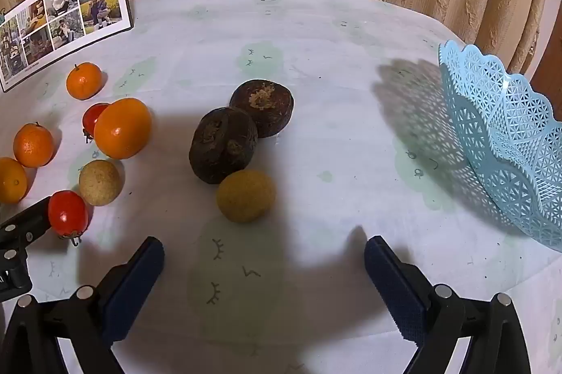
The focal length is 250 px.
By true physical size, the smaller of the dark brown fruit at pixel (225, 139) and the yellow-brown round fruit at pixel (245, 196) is the yellow-brown round fruit.
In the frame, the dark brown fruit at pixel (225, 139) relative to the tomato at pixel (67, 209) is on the right.
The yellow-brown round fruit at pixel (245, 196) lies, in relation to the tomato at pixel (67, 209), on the right side of it in the image.
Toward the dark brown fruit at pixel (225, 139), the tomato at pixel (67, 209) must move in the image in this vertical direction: up.
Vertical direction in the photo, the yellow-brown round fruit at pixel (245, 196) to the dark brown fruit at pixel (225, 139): up.
